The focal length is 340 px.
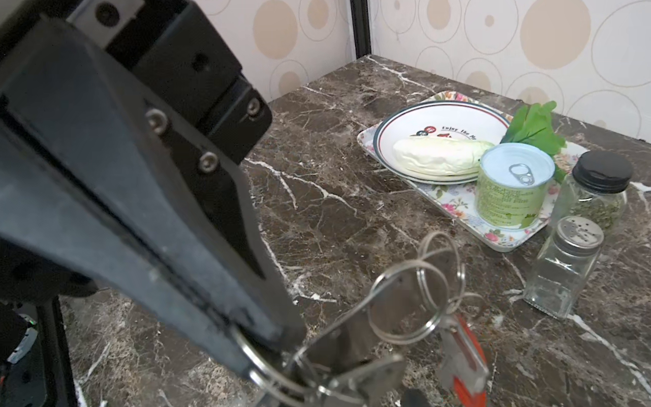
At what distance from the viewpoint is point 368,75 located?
0.745 meters

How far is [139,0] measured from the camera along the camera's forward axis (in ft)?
0.344

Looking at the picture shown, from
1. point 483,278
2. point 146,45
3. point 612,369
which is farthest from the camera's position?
point 483,278

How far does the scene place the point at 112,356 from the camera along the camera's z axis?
36.3 cm

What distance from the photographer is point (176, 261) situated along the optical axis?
2.81 inches

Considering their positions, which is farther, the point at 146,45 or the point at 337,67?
the point at 337,67

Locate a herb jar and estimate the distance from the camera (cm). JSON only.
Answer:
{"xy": [595, 195], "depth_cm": 27.9}

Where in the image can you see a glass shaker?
(561, 264)

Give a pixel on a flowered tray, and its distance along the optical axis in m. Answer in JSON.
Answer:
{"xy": [503, 242], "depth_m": 0.363}

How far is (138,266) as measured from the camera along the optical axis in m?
0.071

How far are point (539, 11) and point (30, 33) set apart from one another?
645 millimetres

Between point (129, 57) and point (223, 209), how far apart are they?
5.1 centimetres

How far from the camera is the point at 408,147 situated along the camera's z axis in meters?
0.453

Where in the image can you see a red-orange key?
(465, 369)

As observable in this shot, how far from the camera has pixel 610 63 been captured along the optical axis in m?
0.475

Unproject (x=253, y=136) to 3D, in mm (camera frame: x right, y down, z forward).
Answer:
(-28, -25, 140)

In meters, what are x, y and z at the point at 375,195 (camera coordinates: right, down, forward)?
(0.071, -0.009, 0.464)

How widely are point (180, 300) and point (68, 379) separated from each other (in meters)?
0.397

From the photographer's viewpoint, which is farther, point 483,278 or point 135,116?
point 483,278

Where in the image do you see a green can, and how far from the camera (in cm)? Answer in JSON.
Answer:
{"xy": [516, 190], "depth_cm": 34.2}

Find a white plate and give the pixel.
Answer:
[445,127]

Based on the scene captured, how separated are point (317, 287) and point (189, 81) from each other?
0.943ft

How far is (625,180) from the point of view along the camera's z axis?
10.43 inches
